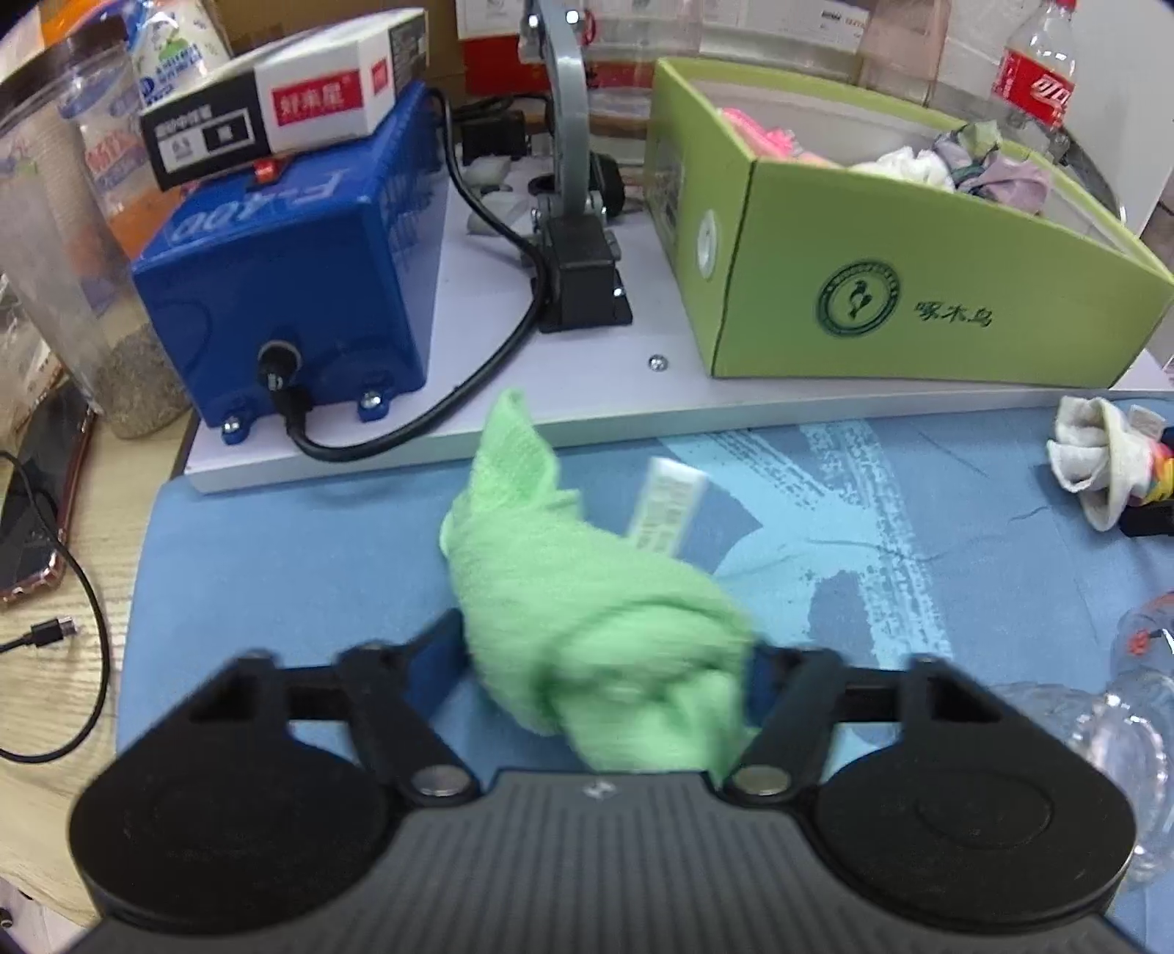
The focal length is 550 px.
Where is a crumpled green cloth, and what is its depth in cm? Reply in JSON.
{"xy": [580, 588], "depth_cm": 11.8}
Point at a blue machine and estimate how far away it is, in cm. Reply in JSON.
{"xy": [294, 287], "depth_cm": 14.6}
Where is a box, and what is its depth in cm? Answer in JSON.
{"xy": [918, 279], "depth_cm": 16.5}
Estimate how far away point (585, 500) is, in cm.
18.8
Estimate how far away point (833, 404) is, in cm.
20.4
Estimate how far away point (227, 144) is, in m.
0.139
